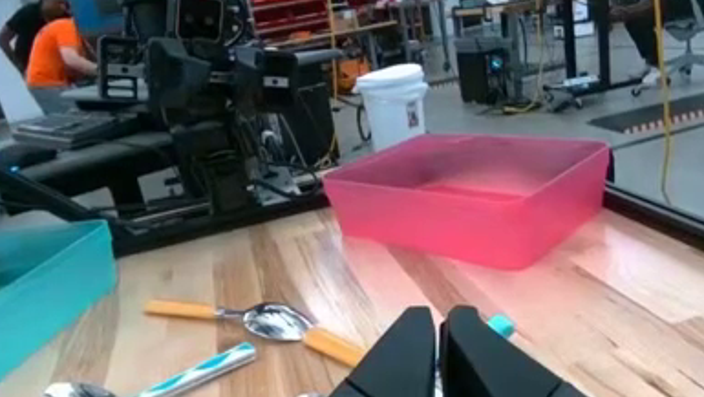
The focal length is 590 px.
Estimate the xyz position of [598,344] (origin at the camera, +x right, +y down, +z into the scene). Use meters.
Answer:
(0.164, 0.097, 0.381)

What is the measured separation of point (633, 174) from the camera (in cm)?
288.1

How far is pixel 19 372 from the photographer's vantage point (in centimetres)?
47.6

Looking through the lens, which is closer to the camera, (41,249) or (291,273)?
(291,273)

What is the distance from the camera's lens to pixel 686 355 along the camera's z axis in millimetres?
355

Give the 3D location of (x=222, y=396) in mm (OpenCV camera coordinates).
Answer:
(-88, 134, 397)

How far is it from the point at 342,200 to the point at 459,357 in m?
0.553

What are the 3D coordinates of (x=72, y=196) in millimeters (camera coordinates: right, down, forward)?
(-579, -2, 1247)

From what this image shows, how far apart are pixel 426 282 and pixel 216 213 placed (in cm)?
33.3

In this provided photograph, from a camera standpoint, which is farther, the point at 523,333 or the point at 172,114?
the point at 172,114

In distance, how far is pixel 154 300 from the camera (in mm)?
548

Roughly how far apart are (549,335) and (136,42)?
1.492 ft

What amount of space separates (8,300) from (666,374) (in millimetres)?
503

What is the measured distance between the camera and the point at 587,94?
4.390 meters

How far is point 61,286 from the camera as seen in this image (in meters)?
0.557

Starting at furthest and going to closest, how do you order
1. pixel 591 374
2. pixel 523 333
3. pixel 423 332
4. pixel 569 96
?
pixel 569 96 → pixel 523 333 → pixel 591 374 → pixel 423 332

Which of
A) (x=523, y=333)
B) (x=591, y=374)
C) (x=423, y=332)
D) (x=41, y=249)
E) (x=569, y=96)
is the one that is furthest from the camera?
(x=569, y=96)

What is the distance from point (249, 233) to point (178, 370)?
0.284 metres

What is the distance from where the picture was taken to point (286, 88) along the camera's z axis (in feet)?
2.022

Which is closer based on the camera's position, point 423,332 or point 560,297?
point 423,332

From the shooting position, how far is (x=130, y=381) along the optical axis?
433 mm

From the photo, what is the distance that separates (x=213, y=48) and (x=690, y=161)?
2981mm

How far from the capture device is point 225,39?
1.985ft
